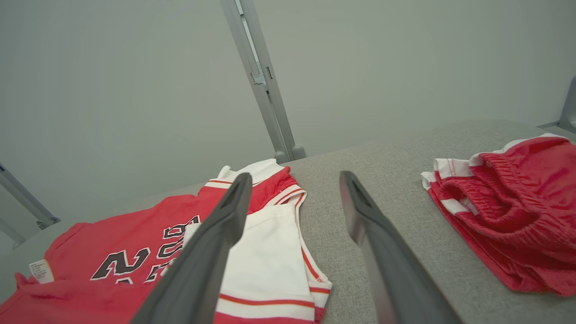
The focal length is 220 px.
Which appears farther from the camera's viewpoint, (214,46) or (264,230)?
(214,46)

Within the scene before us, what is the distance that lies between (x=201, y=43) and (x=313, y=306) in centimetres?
54.2

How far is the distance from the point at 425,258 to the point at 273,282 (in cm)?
13.3

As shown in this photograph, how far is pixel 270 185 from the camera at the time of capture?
1.024ft

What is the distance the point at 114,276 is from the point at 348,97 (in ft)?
1.908

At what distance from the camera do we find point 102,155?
2.134ft

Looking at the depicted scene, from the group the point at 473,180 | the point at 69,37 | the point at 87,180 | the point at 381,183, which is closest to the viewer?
the point at 473,180

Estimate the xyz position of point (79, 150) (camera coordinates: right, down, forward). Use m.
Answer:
(-0.623, -0.034, 0.642)

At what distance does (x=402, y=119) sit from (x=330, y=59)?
26.2 cm

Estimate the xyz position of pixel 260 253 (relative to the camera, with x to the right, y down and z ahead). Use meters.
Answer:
(-0.027, 0.094, 0.227)

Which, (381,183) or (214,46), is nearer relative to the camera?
(381,183)

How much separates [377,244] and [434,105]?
2.169 ft

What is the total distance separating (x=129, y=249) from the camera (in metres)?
0.300

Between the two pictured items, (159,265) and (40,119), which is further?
(40,119)

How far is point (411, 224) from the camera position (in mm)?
221

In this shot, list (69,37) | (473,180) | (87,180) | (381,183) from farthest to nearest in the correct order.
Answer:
(87,180) > (69,37) > (381,183) > (473,180)

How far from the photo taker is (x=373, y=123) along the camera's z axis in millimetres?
621

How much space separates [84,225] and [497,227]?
1.933 ft

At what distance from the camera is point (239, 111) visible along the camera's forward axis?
0.578 metres

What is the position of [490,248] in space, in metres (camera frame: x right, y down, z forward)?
(0.165, 0.071, 0.174)

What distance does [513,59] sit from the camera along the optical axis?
524 mm

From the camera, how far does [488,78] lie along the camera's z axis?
55.0 centimetres

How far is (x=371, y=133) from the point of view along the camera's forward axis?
0.636 meters
